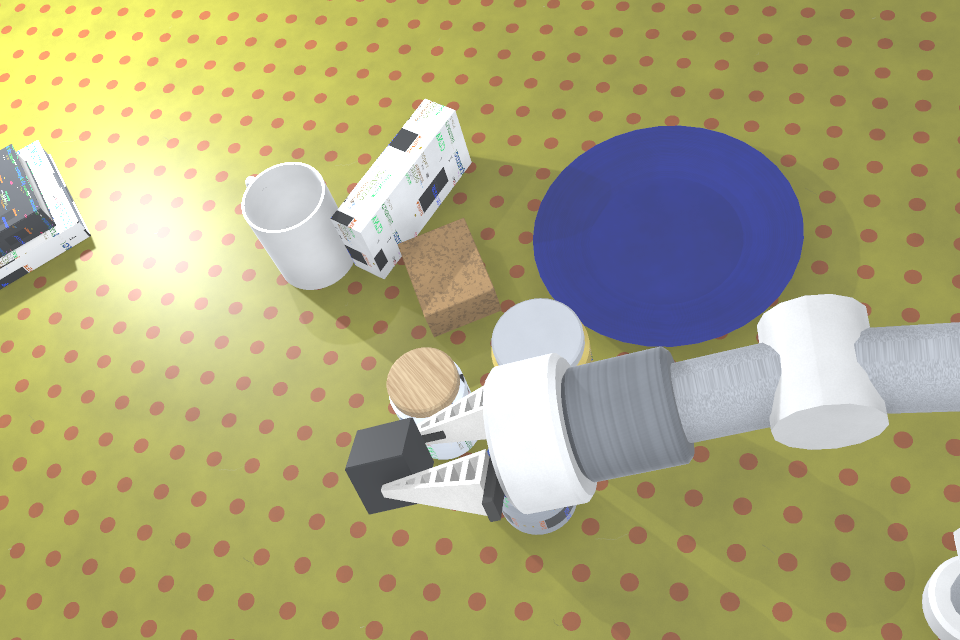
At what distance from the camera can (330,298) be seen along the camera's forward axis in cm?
108.1

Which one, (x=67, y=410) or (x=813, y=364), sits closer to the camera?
(x=813, y=364)

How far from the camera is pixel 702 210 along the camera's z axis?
104.3cm

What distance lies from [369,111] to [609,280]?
0.379 m

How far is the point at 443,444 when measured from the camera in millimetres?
927

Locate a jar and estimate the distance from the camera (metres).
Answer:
(427, 392), 0.879 metres

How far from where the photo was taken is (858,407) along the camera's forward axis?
1.539 feet

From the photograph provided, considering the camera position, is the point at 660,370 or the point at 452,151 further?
the point at 452,151

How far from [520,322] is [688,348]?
0.595 ft

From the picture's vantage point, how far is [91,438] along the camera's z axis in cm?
105.1

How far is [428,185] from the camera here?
107.7 centimetres

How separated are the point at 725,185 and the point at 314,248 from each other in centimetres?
42.6

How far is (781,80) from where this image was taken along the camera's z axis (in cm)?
111.1

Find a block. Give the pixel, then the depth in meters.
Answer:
(386, 461), 0.544 meters

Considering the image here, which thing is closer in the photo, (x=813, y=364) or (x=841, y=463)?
(x=813, y=364)

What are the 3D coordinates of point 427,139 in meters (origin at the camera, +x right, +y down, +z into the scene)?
(-0.054, -0.185, 1.047)

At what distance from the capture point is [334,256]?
1.062 m

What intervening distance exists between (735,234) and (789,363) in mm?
556

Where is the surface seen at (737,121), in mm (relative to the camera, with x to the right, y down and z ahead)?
(277, -213, 1095)
